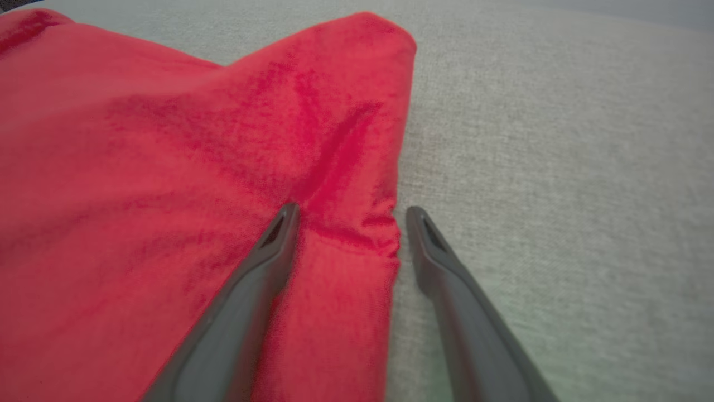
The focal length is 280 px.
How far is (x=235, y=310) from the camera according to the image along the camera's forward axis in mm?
64

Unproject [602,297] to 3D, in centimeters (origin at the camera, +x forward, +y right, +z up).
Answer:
(8.2, 7.9, -3.2)

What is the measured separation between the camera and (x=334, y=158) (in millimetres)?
101

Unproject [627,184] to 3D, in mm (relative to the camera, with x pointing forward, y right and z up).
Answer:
(105, 110, 5)

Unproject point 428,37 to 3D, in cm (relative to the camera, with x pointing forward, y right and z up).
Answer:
(17.8, 4.9, 10.6)

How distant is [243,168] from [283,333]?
0.059 metres

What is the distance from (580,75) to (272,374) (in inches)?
8.11

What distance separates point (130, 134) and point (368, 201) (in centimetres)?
9.4

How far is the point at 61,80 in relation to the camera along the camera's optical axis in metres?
0.114

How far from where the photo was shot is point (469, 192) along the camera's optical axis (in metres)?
0.106

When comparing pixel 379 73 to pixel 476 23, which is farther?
pixel 476 23

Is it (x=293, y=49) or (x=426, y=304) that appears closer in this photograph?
(x=426, y=304)

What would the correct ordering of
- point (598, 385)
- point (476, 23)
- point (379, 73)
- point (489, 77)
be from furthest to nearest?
point (476, 23)
point (489, 77)
point (379, 73)
point (598, 385)

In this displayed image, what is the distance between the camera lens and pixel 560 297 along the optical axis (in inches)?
3.27

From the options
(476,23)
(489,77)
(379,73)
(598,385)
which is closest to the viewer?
(598,385)

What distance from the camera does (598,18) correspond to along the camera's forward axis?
0.204 m

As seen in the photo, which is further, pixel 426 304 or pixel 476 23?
pixel 476 23

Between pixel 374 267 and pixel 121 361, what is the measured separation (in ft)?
0.253

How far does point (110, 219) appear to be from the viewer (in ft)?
0.289

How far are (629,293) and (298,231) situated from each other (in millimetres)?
111

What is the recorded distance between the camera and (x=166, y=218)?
0.299 ft

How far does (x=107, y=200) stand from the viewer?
0.293ft

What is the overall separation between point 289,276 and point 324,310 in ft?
0.052
